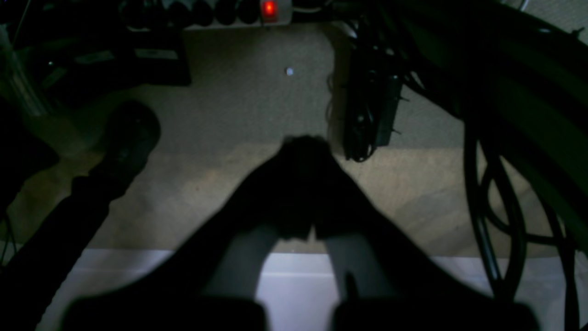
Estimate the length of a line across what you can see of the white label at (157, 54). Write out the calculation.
Physical size ≈ 9.5 cm
Edges: (135, 53), (177, 55)
Apparent size = √((177 - 135)² + (55 - 53)²) = 42 px
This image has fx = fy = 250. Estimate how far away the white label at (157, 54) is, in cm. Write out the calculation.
Depth = focal length · physical size / apparent size = 250 · 9.5 / 42 = 56.5 cm
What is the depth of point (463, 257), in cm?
111.3
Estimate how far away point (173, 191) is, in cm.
86.6
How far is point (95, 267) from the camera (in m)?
1.086
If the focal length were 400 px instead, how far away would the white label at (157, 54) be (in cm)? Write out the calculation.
Depth = focal length · physical size / apparent size = 400 · 9.5 / 42 = 90.5 cm
